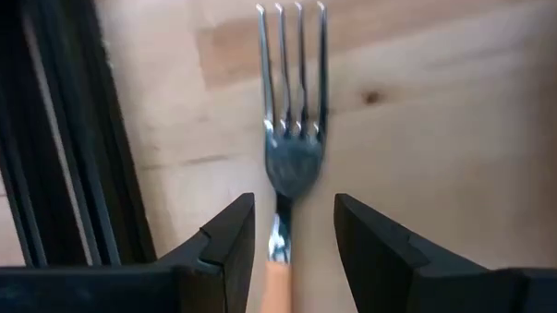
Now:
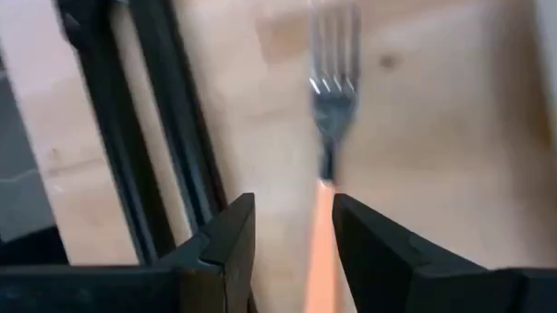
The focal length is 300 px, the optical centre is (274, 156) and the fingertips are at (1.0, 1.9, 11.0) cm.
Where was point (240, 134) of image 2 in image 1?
[173, 179]
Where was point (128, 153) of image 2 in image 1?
[28, 185]
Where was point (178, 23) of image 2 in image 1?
[101, 26]
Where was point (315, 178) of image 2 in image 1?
[265, 256]
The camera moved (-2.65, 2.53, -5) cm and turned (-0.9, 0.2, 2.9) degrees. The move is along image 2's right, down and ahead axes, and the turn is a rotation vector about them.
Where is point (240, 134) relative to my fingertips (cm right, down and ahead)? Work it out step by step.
Match in image 1: (173, 179)
Lens distortion: small
With the camera's turn undone = (173, 179) rotated by (0.9, -0.2, -2.9) degrees = (173, 179)
Disparity in x = 173 - 240 = -67 px
Pixels from centre = 173 - 274 = -101 px
Depth = (focal length · move right - pixels from centre · move ahead) / disparity = (300 · (-2.65) - (-101) · (-5)) / (-67) = (-795 - 505) / (-67) = -1300 / (-67) = 19.4 cm
Right of the camera = (x - centre x) · depth / focal length = (240 - 274) · 19.4 / 300 = -2.2 cm
Down from the camera = (y - centre y) · depth / focal length = (134 - 156) · 19.4 / 300 = -1.4 cm
Offset = (right, down, depth) - fingertips = (-2.2, -1.4, 19.4) - (1.0, 1.9, 11.0) = (-3.2, -3.3, 8.4) cm
Would the fingertips close on that exact spot? no
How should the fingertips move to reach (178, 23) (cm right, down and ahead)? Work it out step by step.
Match in image 1: (101, 26)
Lens distortion: small
With the camera's turn undone = (101, 26) rotated by (0.9, -0.2, -2.9) degrees = (92, 29)
Disparity in x = 92 - 178 = -86 px
Pixels from centre = 92 - 274 = -182 px
Depth = (focal length · move right - pixels from centre · move ahead) / disparity = (300 · (-2.65) - (-182) · (-5)) / (-86) = (-795 - 910) / (-86) = -1705 / (-86) = 19.8 cm
Right of the camera = (x - centre x) · depth / focal length = (178 - 274) · 19.8 / 300 = -6.3 cm
Down from the camera = (y - centre y) · depth / focal length = (23 - 156) · 19.8 / 300 = -8.8 cm
Offset = (right, down, depth) - fingertips = (-6.3, -8.8, 19.8) - (1.0, 1.9, 11.0) = (-7.3, -10.7, 8.8) cm
Would the fingertips close on that exact spot? no
